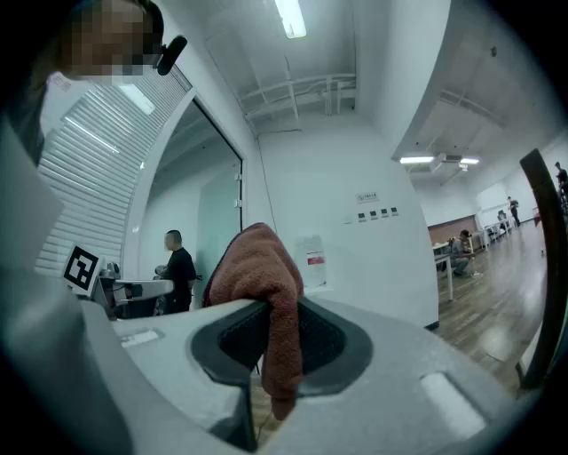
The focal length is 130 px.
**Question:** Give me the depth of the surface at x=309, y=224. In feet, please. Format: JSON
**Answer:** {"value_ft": 4.5}

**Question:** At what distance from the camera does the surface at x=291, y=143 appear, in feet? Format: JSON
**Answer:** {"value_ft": 5.4}

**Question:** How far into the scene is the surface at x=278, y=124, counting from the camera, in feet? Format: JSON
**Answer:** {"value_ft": 5.9}

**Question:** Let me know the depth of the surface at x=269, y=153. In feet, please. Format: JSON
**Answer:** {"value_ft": 5.5}

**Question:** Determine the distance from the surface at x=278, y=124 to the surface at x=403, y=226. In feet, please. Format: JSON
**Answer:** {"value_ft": 7.2}

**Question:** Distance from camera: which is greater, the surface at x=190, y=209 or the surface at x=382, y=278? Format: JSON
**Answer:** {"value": "surface at x=190, y=209"}

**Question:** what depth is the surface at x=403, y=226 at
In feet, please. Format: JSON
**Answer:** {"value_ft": 3.7}

